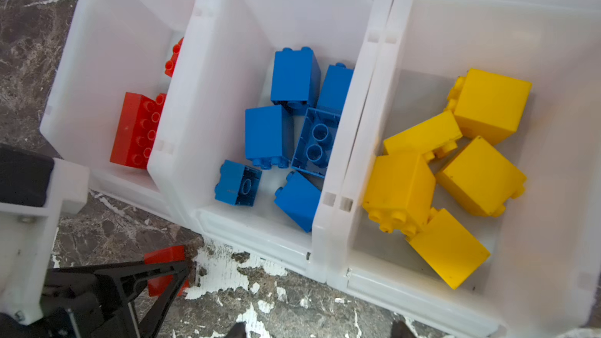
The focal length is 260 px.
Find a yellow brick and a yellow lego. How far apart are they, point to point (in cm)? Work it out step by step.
Yellow brick: at (397, 200), depth ≈ 15.5 cm
Yellow lego: at (487, 98), depth ≈ 17.0 cm
Difference in the image plane ≈ 8.9 cm
Depth difference = 17.0 − 15.5 = 1.5 cm
Distance = √(difference in the image plane² + depth difference²) = √(8.9² + 1.5²) = 9.0 cm
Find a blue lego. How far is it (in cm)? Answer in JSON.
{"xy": [295, 80], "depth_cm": 20.2}
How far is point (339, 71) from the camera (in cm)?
21.2
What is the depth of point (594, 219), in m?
0.115
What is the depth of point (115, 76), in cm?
23.4
